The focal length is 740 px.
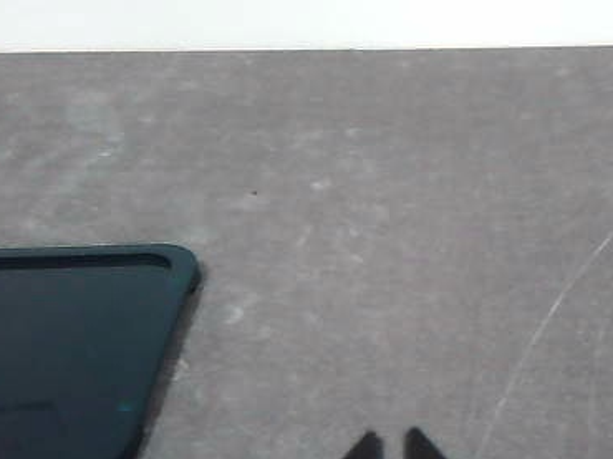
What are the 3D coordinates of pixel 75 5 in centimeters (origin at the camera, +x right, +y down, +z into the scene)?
(-20.2, -19.7, 70.6)

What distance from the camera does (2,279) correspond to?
0.39m

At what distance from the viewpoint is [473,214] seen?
424 millimetres

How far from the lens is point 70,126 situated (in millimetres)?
571

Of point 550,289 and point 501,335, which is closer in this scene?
point 501,335

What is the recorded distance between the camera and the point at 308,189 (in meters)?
0.46

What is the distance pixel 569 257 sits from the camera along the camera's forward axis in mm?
377

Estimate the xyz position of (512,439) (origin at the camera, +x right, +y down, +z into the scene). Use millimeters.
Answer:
(77, 79, 272)

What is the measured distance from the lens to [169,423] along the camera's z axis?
0.970ft

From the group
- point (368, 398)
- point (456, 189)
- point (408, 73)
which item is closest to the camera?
point (368, 398)

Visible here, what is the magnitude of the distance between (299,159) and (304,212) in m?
0.07

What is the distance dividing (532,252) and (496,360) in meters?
0.09

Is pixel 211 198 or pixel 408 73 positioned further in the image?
pixel 408 73

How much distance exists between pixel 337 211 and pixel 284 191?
0.04m

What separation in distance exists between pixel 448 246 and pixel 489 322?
69 millimetres

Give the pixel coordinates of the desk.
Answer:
[592, 212]

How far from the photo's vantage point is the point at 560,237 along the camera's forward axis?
395mm

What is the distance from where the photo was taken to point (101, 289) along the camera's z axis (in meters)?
0.38
